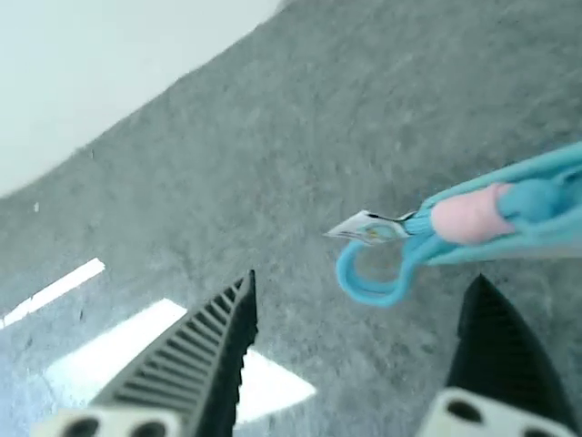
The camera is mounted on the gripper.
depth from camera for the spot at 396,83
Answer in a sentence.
Measured from the camera, the spot at 396,83 is 35.2 centimeters away.

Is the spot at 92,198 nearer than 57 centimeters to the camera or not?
Yes.

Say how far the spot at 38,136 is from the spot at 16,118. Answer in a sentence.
The distance of the spot at 38,136 from the spot at 16,118 is about 3.0 centimeters.

